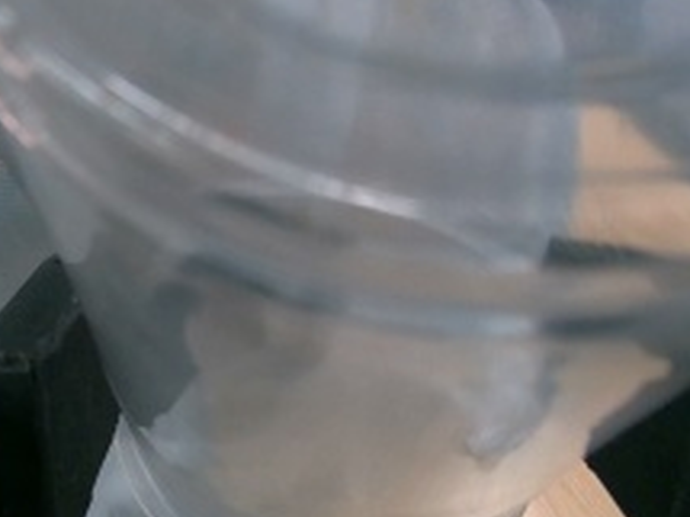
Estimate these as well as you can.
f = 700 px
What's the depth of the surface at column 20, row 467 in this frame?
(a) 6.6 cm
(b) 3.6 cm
a
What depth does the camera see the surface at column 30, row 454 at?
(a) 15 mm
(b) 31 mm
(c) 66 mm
c
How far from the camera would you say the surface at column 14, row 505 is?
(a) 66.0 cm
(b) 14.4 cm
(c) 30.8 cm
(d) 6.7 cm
d
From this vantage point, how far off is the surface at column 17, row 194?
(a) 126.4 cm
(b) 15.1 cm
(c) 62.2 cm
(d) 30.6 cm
d
